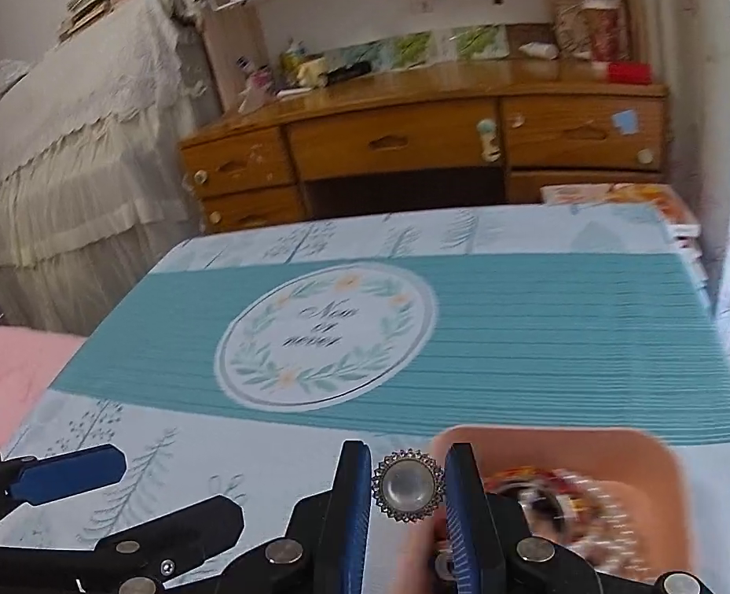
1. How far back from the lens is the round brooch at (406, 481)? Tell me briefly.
About 4.6 in from the camera.
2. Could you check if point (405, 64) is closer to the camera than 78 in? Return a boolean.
true
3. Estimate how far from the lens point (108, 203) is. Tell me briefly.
Roughly 49.8 in from the viewpoint.
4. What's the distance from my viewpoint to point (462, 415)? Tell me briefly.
Roughly 11.9 in from the viewpoint.
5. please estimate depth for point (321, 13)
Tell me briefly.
Approximately 54.4 in.
